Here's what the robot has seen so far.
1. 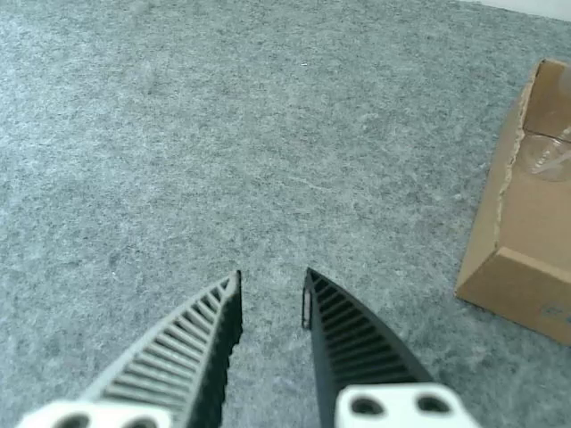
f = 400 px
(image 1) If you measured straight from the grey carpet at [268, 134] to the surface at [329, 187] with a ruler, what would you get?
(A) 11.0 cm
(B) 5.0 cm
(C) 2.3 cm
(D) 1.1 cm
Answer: (B)
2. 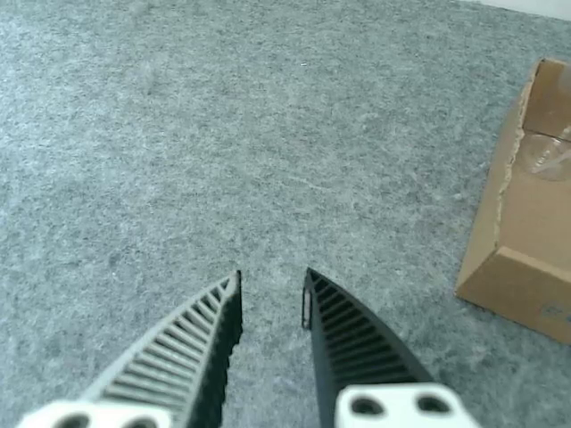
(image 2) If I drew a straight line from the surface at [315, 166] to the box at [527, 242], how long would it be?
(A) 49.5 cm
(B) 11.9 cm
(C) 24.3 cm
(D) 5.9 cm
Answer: (B)
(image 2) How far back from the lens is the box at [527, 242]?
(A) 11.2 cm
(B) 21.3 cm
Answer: (B)
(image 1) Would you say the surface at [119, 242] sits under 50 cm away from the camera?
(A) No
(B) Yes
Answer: (B)
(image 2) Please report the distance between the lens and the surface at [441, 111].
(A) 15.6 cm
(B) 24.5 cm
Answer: (B)
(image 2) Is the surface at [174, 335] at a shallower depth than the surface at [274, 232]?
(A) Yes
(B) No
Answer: (A)
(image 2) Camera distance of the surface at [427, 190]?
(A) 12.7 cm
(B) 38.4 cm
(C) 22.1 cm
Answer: (C)
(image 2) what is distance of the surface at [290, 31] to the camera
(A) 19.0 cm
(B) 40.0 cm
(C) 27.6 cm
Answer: (C)
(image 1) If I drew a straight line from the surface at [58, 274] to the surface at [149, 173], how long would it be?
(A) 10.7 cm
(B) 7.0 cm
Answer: (B)
